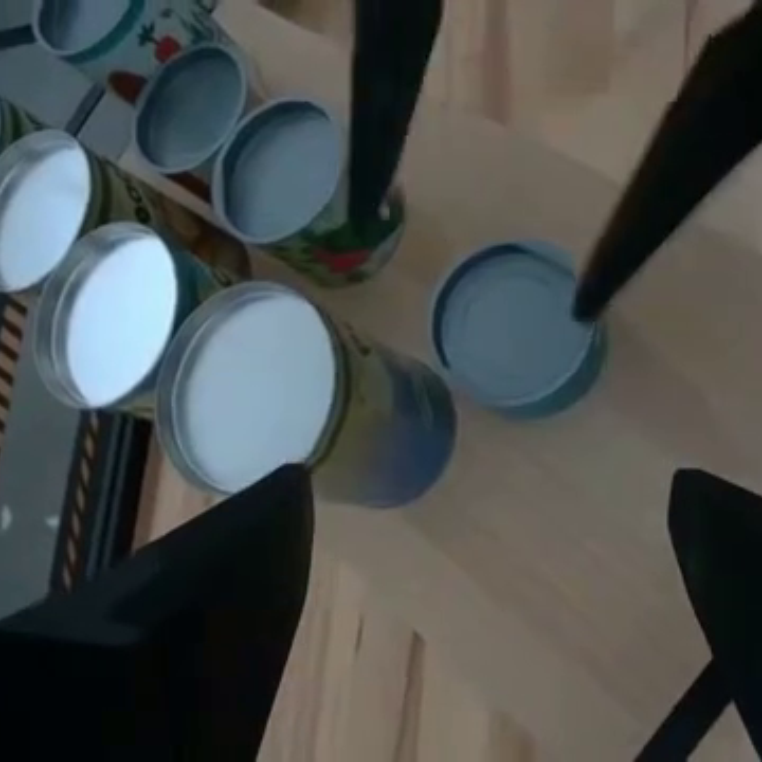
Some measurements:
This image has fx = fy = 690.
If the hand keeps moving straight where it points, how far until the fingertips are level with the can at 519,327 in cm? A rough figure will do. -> About 15 cm
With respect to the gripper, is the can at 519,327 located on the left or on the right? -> Right
